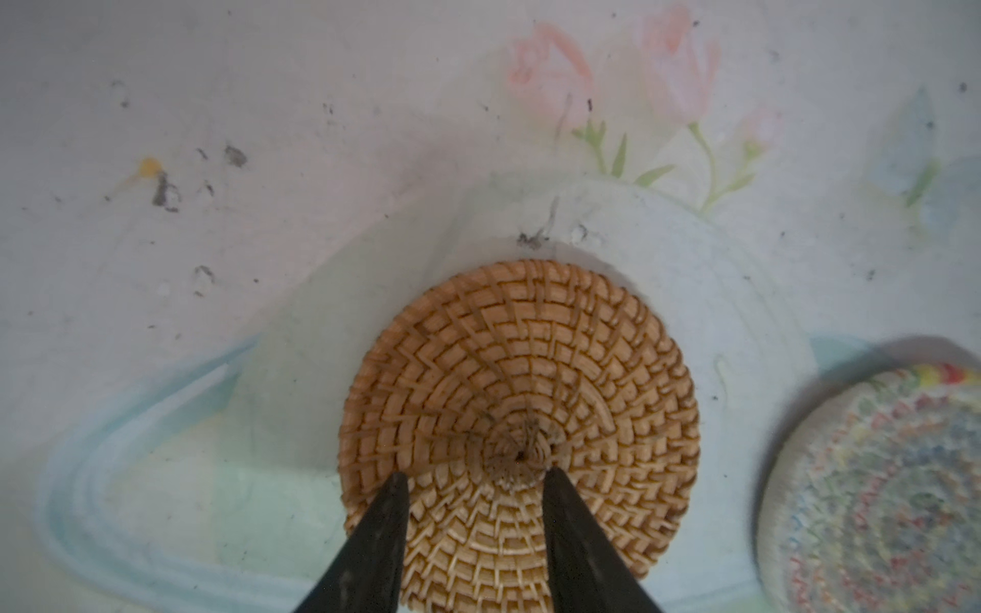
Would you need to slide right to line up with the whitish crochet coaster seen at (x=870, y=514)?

yes

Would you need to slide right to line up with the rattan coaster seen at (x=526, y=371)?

yes

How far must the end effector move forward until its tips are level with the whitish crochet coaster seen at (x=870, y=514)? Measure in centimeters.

1.0 centimeters

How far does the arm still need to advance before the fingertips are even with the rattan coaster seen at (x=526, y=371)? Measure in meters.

0.015 meters

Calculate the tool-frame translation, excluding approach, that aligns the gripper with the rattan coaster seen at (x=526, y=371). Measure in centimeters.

right: 1.4 centimeters / up: 2.7 centimeters

